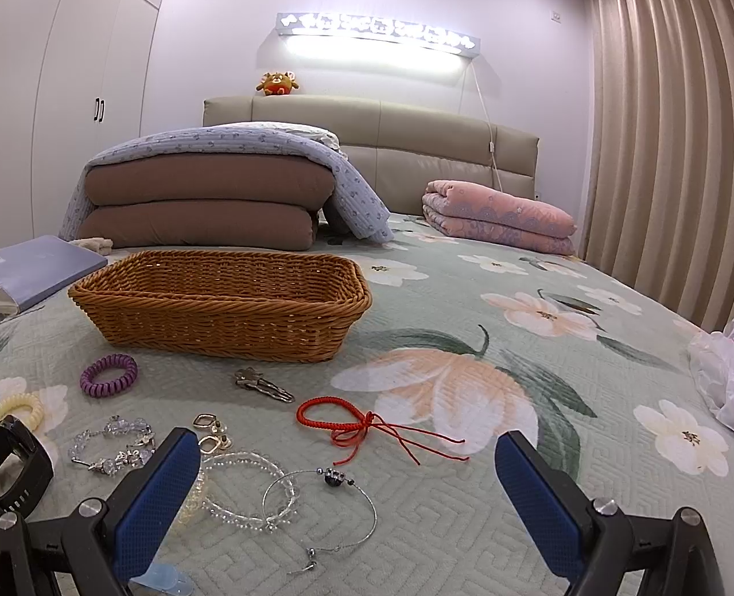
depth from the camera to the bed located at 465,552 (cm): 14.1
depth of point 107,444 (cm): 17.1
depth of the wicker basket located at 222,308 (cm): 25.3
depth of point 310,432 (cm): 22.4
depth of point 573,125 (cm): 188.5
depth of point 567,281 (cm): 85.3
